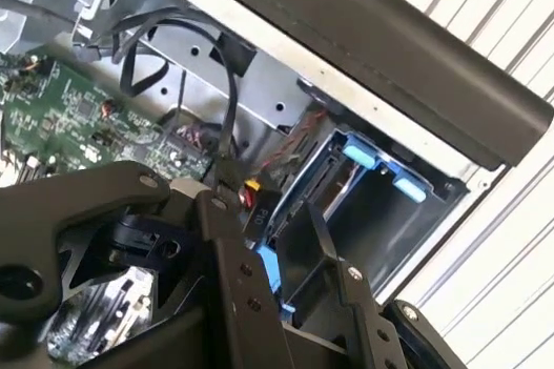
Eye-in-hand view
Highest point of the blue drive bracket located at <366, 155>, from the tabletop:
158 mm
